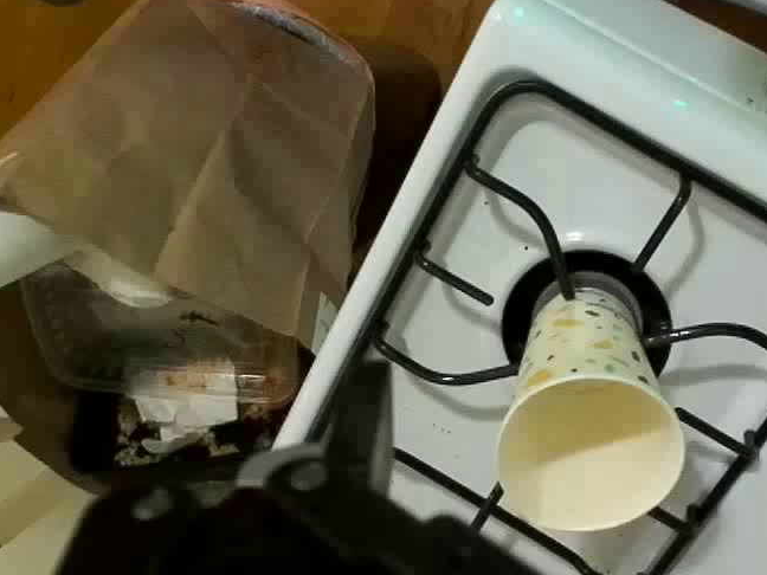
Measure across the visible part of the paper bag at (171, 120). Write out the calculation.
True size ≈ 23.4 cm
Edges: (68, 73), (355, 204)
Size in the image = √((355 - 68)² + (204 - 73)²) = 315 px
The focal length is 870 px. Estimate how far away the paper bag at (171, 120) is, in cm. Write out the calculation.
Distance from the camera = focal length · true size / size in the image = 870 · 23.4 / 315 = 64.6 cm
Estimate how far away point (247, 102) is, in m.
0.708
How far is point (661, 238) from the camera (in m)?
0.467
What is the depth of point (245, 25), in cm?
75.7
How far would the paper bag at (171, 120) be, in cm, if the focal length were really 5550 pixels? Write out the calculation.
Distance from the camera = focal length · true size / size in the image = 5550 · 23.4 / 315 = 412.3 cm
